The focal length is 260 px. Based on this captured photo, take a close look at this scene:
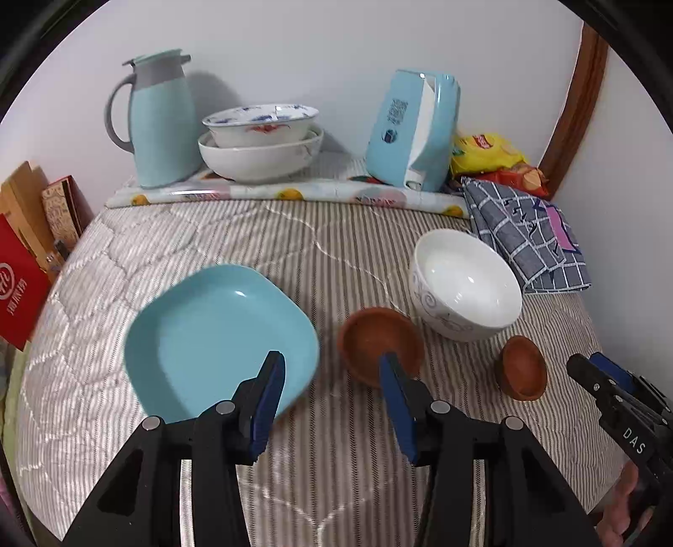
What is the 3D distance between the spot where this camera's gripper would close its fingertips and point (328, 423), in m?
0.086

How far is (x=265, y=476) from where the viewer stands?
0.153 metres

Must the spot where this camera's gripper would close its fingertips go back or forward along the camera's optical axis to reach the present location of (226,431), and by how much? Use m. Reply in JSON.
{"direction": "back", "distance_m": 0.062}

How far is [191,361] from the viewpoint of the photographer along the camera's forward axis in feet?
0.617

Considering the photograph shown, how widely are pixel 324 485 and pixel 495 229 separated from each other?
0.354 m

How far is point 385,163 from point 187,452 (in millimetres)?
415

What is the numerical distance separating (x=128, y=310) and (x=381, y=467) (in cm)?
28.9

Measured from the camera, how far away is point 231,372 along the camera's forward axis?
7.52 inches

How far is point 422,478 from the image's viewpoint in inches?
6.31

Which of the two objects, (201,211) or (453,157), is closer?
(201,211)

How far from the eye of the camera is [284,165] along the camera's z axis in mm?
309

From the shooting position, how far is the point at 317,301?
25.1 cm

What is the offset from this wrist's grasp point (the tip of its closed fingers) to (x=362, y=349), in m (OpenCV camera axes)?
(0.026, 0.014, 0.088)

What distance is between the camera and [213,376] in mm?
186

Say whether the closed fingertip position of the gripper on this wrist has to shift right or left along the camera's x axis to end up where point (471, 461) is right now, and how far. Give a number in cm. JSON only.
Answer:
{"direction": "right", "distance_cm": 3.8}

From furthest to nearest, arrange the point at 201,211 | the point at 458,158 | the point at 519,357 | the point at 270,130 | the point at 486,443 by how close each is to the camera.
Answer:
the point at 458,158
the point at 201,211
the point at 270,130
the point at 519,357
the point at 486,443

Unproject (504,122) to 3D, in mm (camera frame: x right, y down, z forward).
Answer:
(386, -383, 387)

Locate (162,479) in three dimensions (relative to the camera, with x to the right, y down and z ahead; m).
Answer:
(-0.048, 0.053, 0.047)

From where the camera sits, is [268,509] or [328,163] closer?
[268,509]

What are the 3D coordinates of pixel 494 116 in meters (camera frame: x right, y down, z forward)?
(0.354, -0.384, 0.382)

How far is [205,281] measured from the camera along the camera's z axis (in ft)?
0.705

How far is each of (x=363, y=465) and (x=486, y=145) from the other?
1.772 feet

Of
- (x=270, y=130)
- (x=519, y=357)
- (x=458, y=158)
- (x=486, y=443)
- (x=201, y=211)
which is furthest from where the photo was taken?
(x=458, y=158)

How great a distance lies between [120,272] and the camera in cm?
24.3

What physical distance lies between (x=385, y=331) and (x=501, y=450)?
0.544ft

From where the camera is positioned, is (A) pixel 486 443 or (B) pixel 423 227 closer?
(A) pixel 486 443

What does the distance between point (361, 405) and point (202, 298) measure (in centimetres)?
16.8
